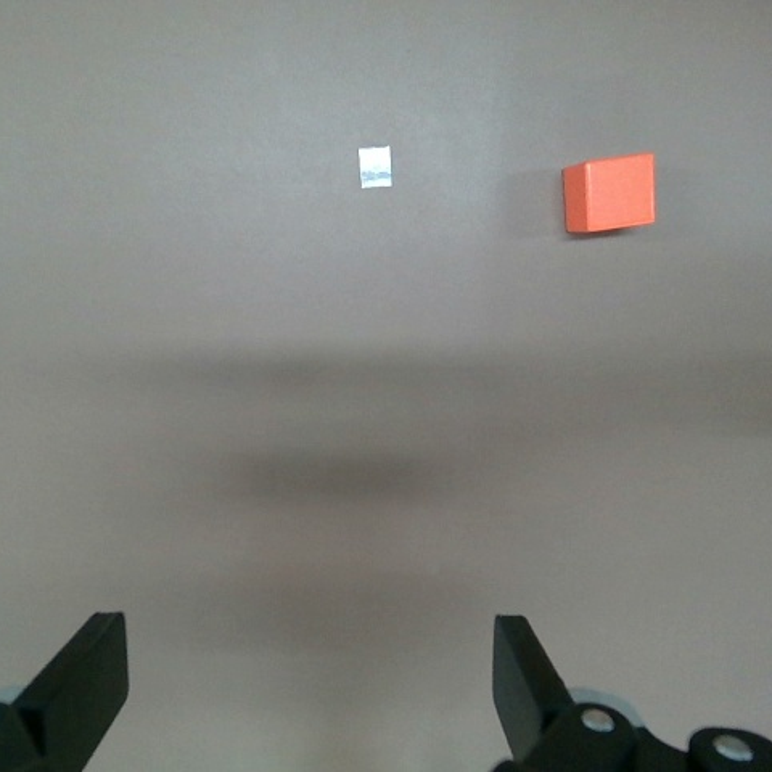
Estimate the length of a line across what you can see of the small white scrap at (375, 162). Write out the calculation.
Actual size ≈ 2.9 cm
Edge pixels: (374, 148), (377, 187)
Apparent size = √((377 - 374)² + (187 - 148)²) = 39 px
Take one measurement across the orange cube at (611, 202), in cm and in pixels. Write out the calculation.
Actual size ≈ 5.0 cm
Edge pixels: (606, 158), (614, 228)
Apparent size = √((614 - 606)² + (228 - 158)²) = 70 px
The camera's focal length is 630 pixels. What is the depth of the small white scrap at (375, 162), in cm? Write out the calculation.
Distance from the camera = focal length × actual size / apparent size = 630 × 2.9 / 39 = 46.8 cm
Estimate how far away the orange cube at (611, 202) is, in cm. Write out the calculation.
Distance from the camera = focal length × actual size / apparent size = 630 × 5.0 / 70 = 45.0 cm
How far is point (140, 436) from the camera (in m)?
0.539
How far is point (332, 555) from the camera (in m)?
0.566
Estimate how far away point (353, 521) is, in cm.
55.8
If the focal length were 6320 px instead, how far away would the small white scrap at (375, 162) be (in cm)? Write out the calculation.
Distance from the camera = focal length × actual size / apparent size = 6320 × 2.9 / 39 = 469.9 cm
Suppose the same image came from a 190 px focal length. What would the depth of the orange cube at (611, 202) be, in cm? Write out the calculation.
Distance from the camera = focal length × actual size / apparent size = 190 × 5.0 / 70 = 13.6 cm
